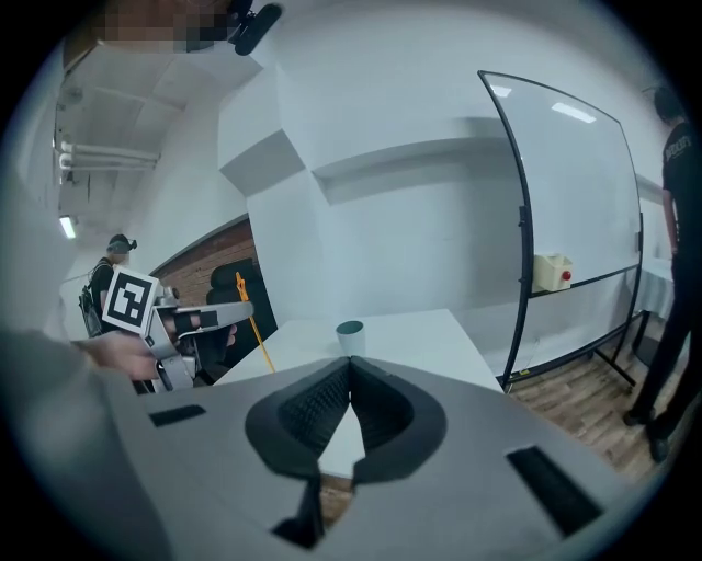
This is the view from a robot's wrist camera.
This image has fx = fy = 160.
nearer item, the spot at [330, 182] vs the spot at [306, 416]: spot at [306, 416]
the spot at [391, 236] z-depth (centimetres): 80.2
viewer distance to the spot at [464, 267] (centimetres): 74.0
